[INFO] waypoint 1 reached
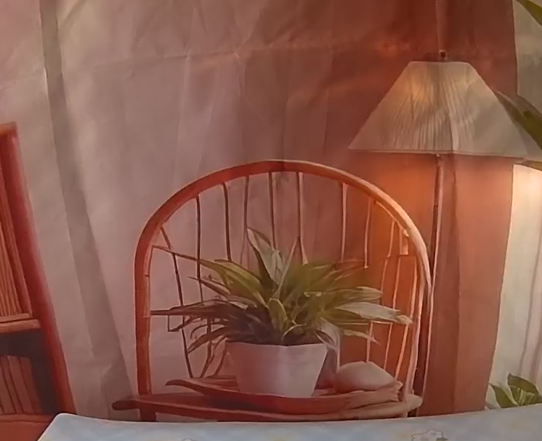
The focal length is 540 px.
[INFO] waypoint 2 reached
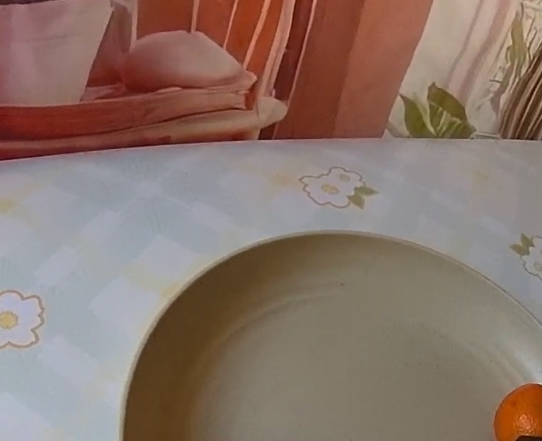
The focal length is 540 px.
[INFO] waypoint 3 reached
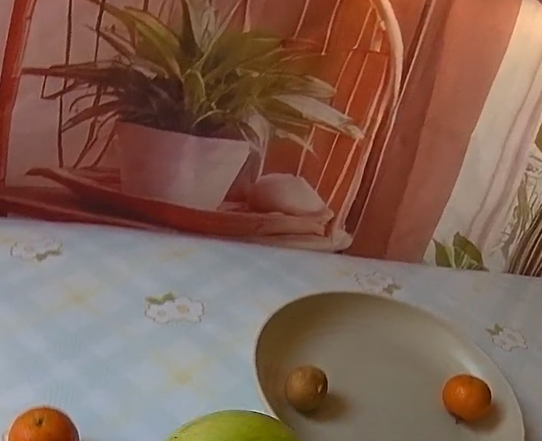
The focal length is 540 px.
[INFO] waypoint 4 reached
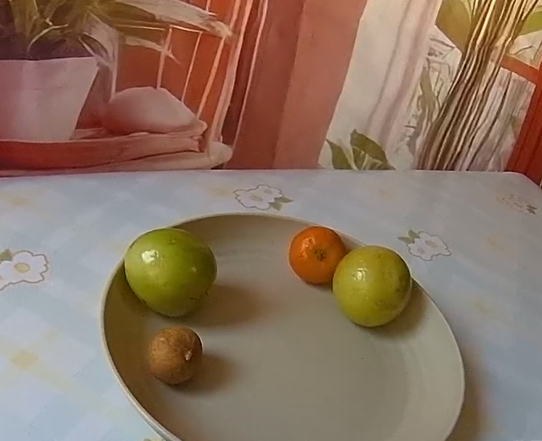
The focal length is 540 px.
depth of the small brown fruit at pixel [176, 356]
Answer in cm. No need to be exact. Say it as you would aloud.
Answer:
twenty-four centimetres
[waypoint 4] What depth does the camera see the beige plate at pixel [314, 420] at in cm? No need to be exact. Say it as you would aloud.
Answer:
twenty-five centimetres
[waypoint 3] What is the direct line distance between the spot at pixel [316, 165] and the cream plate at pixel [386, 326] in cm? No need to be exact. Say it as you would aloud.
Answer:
twenty-three centimetres
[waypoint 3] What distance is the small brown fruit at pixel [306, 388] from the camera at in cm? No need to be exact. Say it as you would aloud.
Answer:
thirty-two centimetres
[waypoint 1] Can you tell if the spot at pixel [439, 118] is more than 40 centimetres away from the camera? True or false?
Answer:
true
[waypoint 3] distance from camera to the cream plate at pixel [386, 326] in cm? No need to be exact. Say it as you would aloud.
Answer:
forty-two centimetres
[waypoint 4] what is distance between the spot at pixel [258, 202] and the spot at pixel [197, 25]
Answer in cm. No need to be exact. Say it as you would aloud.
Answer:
eighteen centimetres
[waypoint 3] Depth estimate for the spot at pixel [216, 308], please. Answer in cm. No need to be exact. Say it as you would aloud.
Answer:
forty-one centimetres
